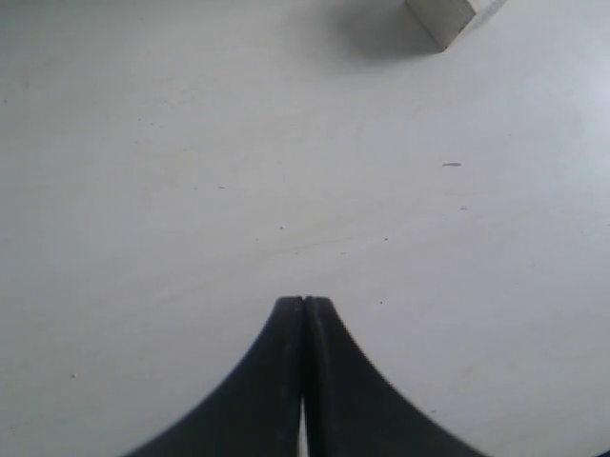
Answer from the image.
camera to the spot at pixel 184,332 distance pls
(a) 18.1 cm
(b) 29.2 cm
(b)
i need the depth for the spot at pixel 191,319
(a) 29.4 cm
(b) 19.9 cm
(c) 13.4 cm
(a)
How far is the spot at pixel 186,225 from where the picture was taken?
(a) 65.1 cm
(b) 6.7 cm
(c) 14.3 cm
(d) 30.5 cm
(d)
